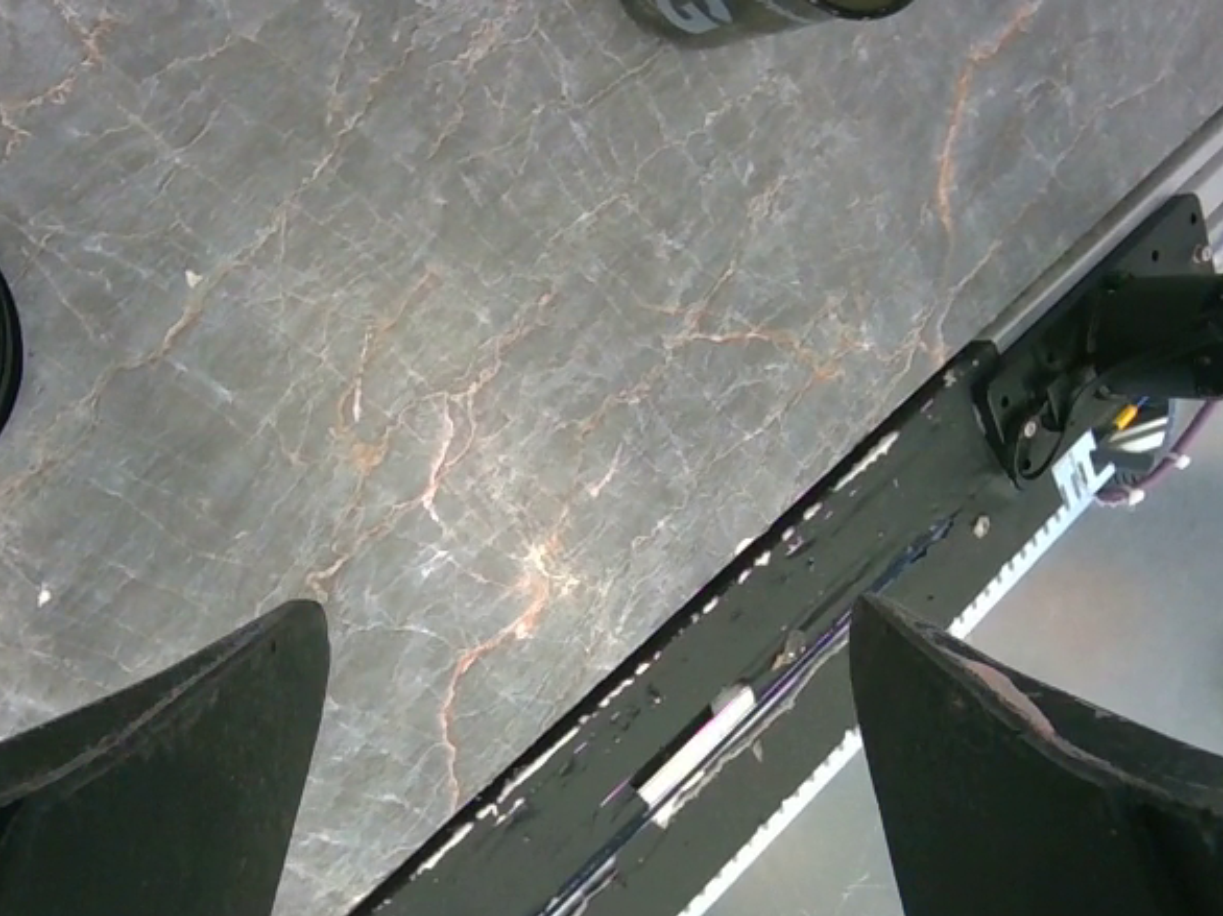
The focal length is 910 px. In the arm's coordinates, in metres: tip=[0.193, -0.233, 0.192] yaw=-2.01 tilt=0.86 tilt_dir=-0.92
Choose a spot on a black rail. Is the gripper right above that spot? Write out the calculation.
Black rail: at (783, 629)
Where the gripper would land: (336, 489)
Error right in the image ≈ 0.202 m
Error up in the image ≈ -0.079 m
Image right, in the arm's axes = (cos(yaw), sin(yaw)) = (cos(-2.01), sin(-2.01)) = (-0.425, -0.905)
Image up, in the arm's axes = (-sin(yaw), cos(yaw)) = (0.905, -0.425)
Move = error right * image right + error up * image up = 0.202 * (-0.425, -0.905) + (-0.079) * (0.905, -0.425) = (-0.157, -0.149) m
New position = tip + move = (0.193, -0.233) + (-0.157, -0.149) = (0.036, -0.382) m
Length of the move = sqrt((-0.157)^2 + (-0.149)^2) = 0.216 m
Lined up (within 0.02 m)? 0.216 >= 0.02, so no
